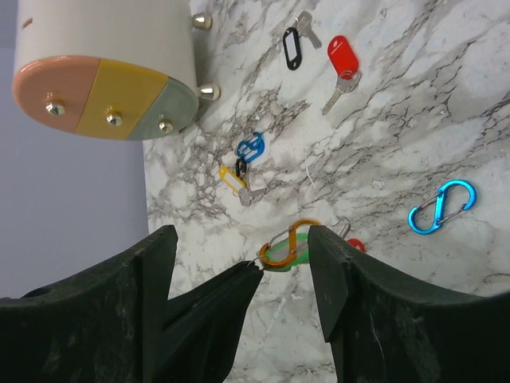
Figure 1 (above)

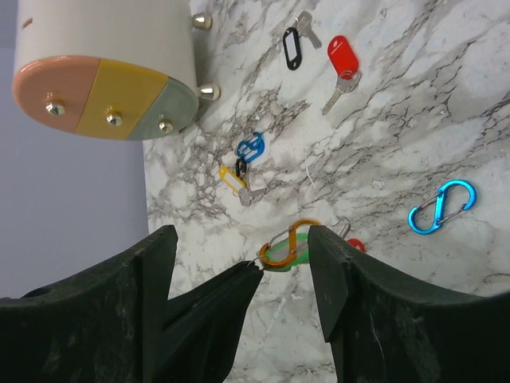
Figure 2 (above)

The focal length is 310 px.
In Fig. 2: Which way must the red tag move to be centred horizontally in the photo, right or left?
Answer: Left
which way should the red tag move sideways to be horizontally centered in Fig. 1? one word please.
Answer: Left
